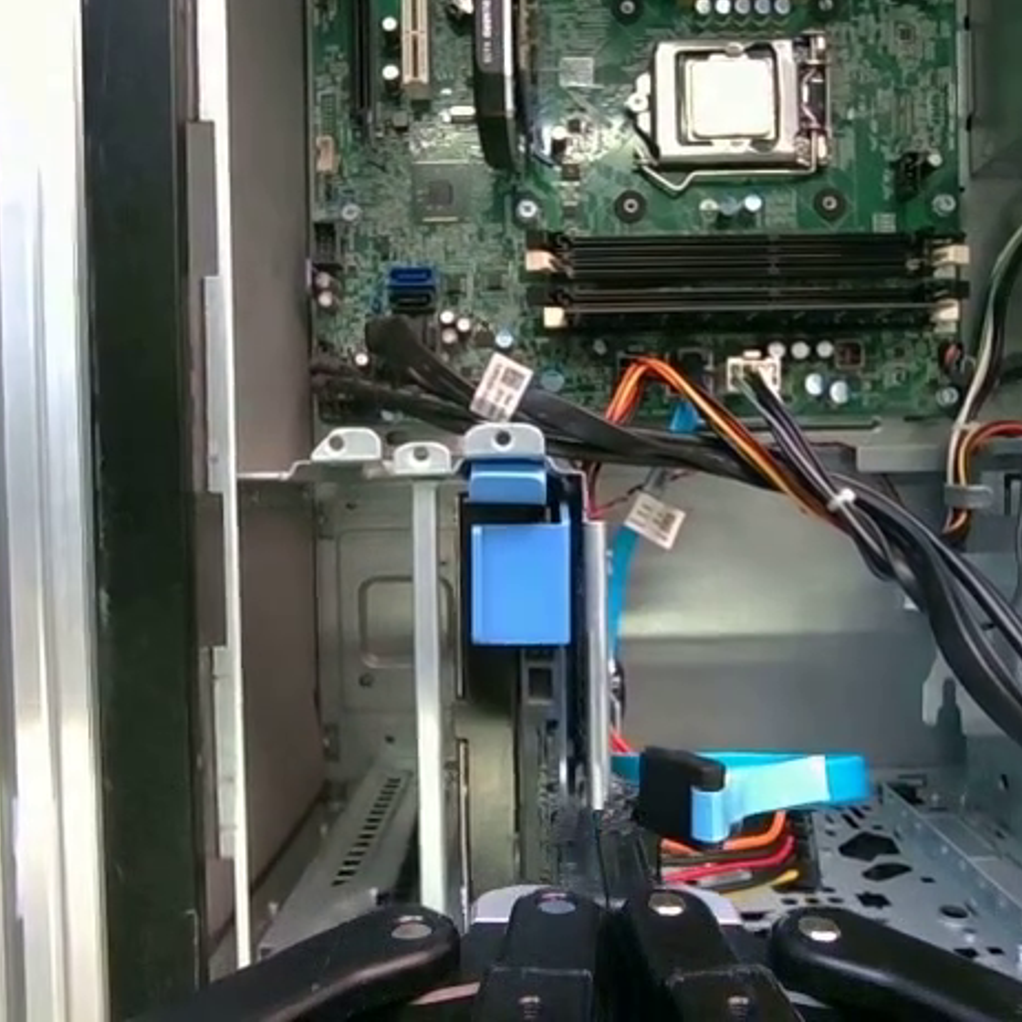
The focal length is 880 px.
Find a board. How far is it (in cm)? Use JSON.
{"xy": [405, 191], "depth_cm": 32.8}
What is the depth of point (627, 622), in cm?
34.9
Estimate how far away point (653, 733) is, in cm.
34.9
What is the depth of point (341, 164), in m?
0.327
